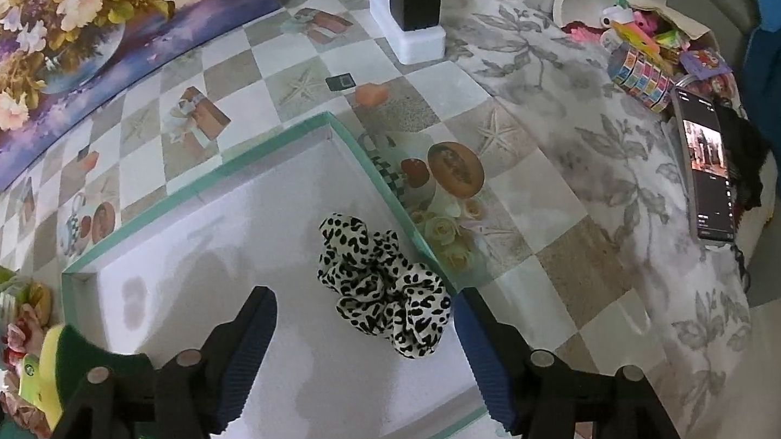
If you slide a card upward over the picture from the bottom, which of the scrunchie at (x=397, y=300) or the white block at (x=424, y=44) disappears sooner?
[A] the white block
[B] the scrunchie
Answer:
[B]
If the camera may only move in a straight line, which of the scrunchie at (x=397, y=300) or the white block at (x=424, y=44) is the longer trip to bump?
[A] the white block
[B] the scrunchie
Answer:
[A]
